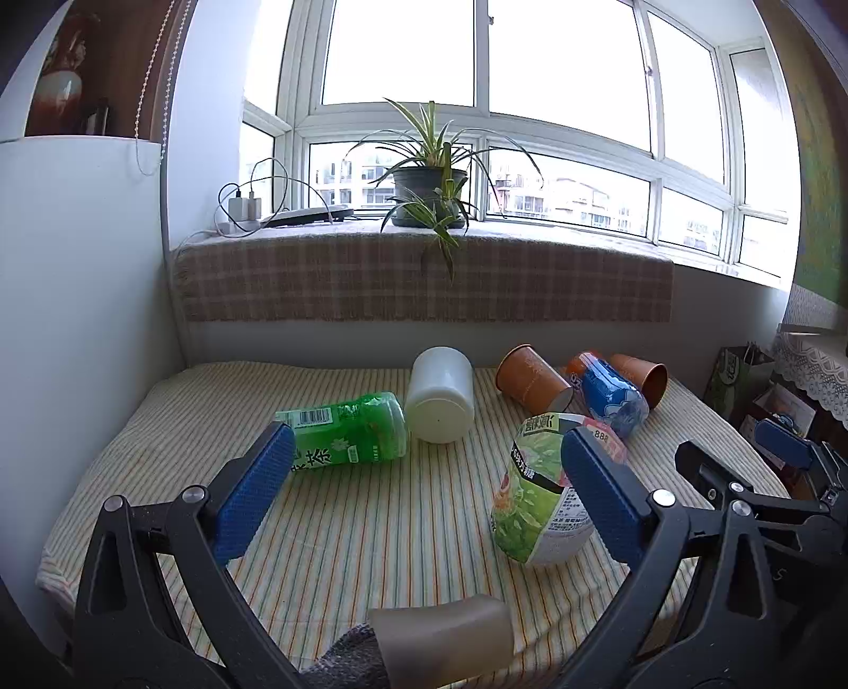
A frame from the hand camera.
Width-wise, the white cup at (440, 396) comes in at 6.7 cm.
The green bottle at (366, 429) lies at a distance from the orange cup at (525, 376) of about 20.2 cm.
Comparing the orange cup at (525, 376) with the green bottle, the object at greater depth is the orange cup.
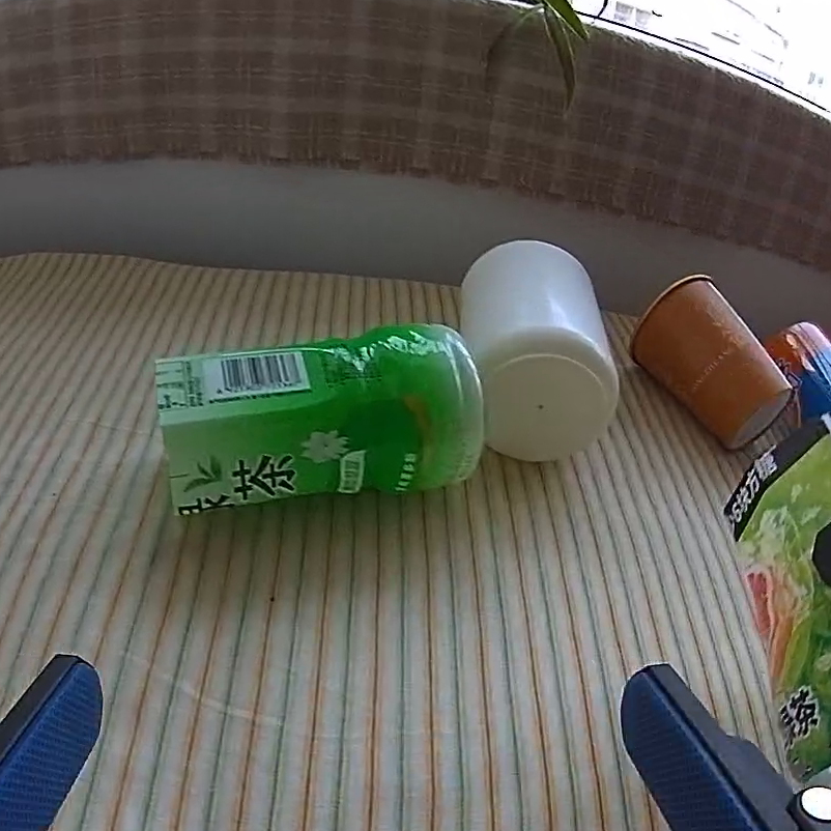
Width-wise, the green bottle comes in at 5.5 cm.
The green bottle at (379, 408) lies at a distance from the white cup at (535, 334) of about 7.7 cm.
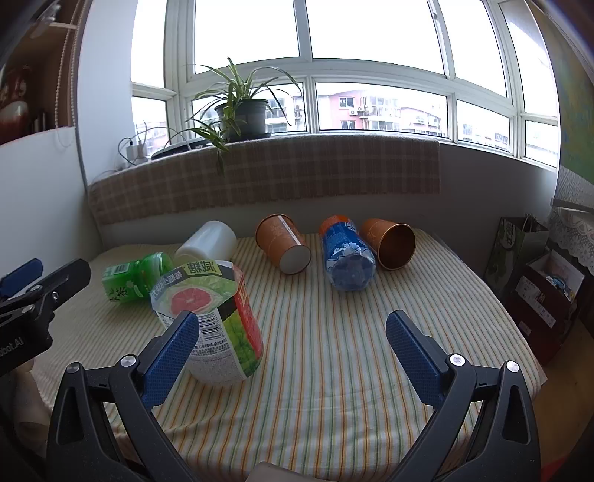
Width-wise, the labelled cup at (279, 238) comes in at 5.8 cm.
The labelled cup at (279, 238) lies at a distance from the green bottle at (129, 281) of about 23.8 cm.
